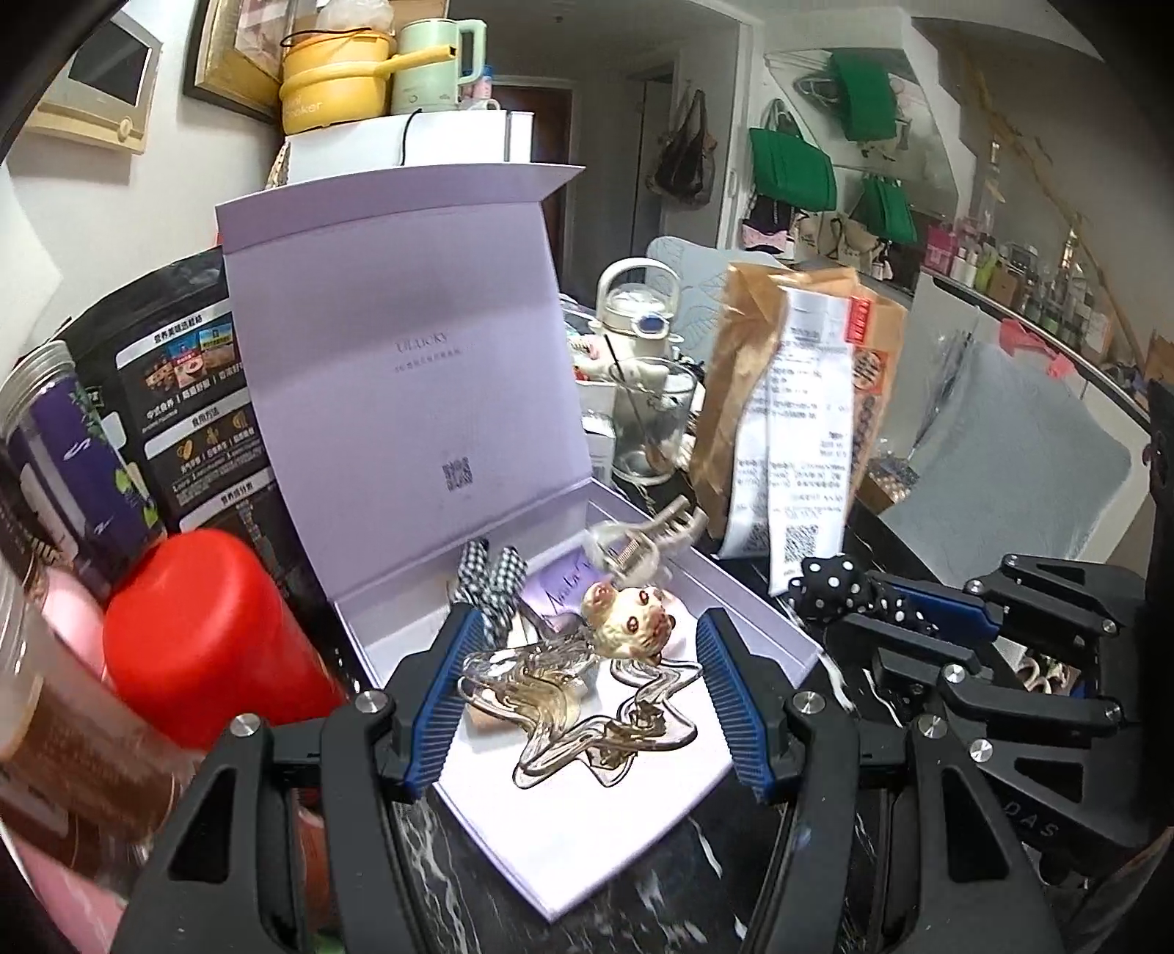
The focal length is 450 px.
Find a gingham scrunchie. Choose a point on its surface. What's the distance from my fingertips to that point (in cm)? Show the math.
Where the fingertips would meet: pixel (584, 614), depth ≈ 13.1 cm
Gingham scrunchie: pixel (486, 588), depth ≈ 26.5 cm
Forward = object depth − fingertip depth = 26.5 − 13.1 = 13.4 cm
Right of the fingertips ≈ -5.9 cm
Down from the fingertips ≈ 2.1 cm
Total distance = √(forward² + right² + down²) = √(13.4² + (-5.9)² + 2.1²) = 14.8 cm
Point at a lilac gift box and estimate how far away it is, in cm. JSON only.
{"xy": [397, 310], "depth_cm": 23.8}
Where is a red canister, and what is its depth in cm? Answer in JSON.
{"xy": [221, 617], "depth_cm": 12.8}
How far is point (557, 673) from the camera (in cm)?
9.1
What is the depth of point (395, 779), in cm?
6.0
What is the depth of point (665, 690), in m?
0.096
